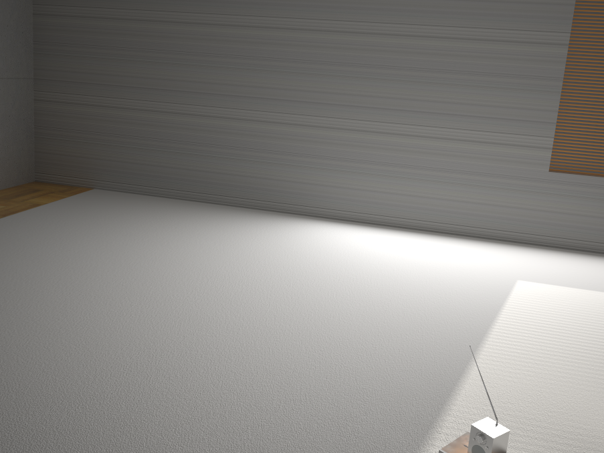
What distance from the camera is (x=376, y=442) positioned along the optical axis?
232cm

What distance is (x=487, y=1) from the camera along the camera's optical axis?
4.90m

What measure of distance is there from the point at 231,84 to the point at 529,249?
3.09 meters

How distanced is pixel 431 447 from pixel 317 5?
13.3 feet

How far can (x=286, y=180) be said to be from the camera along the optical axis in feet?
18.6

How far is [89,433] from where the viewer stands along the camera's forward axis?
2228mm

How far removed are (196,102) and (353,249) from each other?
221 centimetres

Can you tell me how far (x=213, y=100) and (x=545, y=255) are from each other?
3298mm

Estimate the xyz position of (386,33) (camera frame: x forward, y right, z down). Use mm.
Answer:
(5147, 747, -1705)

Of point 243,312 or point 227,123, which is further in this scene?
point 227,123

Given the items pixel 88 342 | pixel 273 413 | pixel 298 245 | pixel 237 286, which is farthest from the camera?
pixel 298 245

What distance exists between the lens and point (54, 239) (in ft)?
14.5

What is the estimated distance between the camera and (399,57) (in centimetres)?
517

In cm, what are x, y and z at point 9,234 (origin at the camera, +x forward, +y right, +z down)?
(444, -221, 6)

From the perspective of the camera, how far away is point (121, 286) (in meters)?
3.63

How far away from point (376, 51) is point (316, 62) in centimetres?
56

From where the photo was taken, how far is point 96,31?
5738 mm

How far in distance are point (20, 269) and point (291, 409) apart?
223cm

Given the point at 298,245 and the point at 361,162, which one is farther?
the point at 361,162

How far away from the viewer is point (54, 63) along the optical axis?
19.4ft

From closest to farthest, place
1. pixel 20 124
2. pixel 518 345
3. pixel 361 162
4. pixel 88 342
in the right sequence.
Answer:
pixel 88 342 < pixel 518 345 < pixel 361 162 < pixel 20 124

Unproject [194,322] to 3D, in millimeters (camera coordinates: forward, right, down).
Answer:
(3211, -576, 516)

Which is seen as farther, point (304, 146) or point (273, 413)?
point (304, 146)
